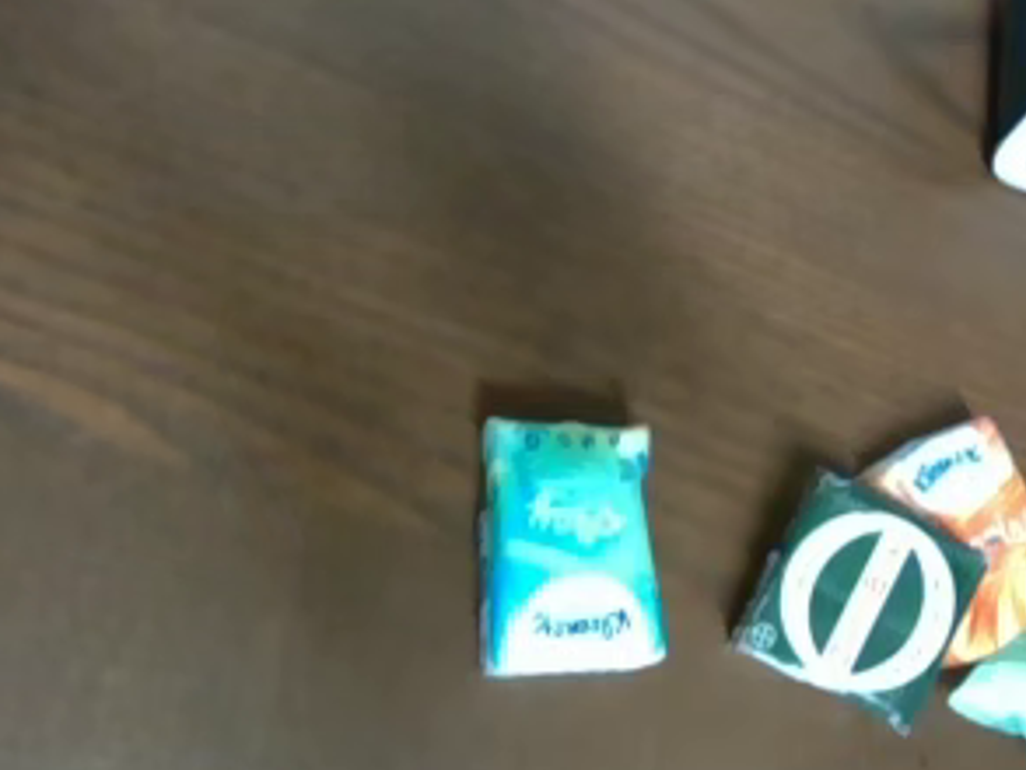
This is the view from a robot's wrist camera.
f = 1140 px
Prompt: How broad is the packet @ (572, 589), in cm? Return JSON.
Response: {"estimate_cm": 4.9}

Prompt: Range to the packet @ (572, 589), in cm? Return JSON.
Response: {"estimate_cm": 33.0}

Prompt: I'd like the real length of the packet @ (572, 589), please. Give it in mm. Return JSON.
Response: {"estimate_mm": 72}

